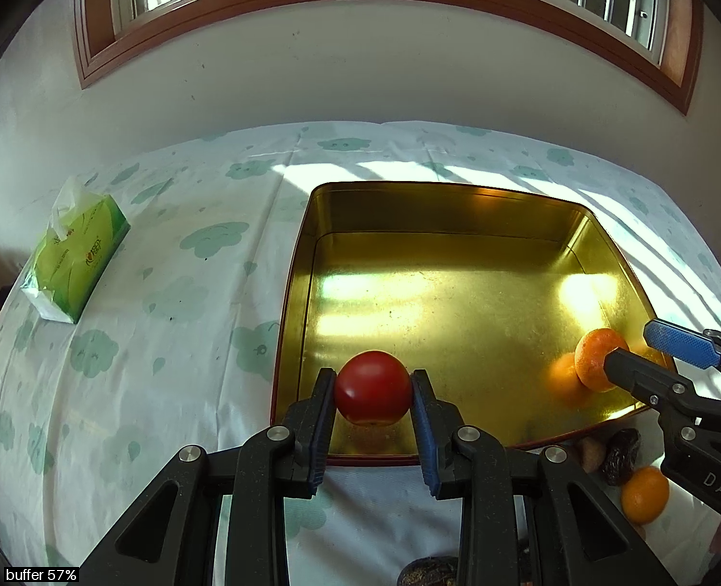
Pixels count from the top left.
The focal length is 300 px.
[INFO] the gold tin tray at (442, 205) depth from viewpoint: 21 cm
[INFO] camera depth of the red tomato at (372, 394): 10 cm
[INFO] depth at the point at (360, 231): 23 cm
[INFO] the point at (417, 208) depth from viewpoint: 22 cm
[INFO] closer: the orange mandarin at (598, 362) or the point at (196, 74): the orange mandarin at (598, 362)
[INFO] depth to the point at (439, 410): 9 cm
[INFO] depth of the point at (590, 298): 19 cm
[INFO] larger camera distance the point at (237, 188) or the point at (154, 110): the point at (154, 110)
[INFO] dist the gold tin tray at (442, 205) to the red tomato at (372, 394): 16 cm
